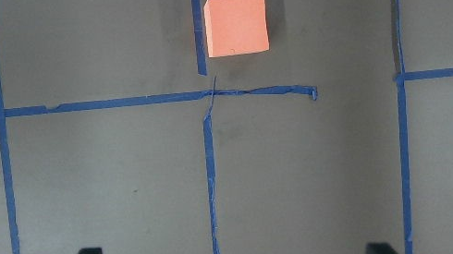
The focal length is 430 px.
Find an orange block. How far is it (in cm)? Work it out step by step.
Location: (236, 18)
Edge pixels: (206, 28), (265, 22)
Size in the image = √((265 − 206)² + (28 − 22)²) = 59 px
Physical size ≈ 6.3 cm
Depth = focal length × physical size / size in the image = 430 × 6.3 / 59 = 45.9 cm
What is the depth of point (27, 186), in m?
0.520
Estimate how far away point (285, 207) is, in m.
0.528
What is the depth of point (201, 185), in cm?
52.4
